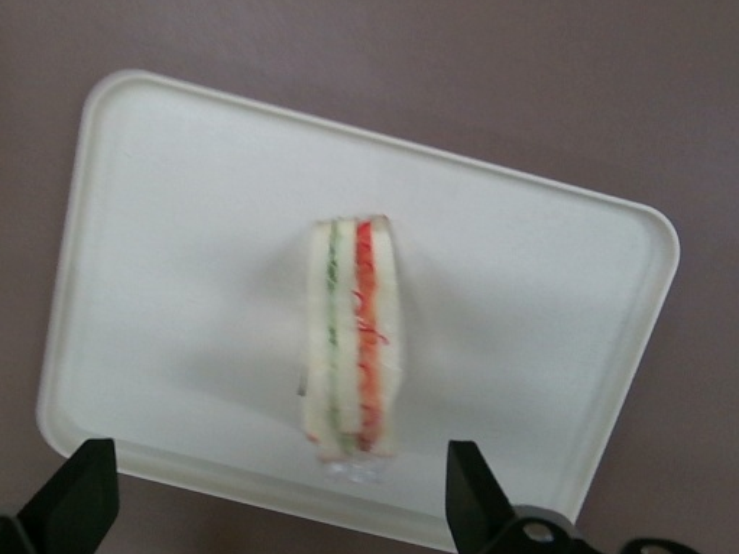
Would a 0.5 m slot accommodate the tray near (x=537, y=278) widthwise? Yes
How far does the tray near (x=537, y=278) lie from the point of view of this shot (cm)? The camera is 36.0 cm from the tray near (x=537, y=278).
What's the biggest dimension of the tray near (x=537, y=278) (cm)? It's about 38.4 cm long.
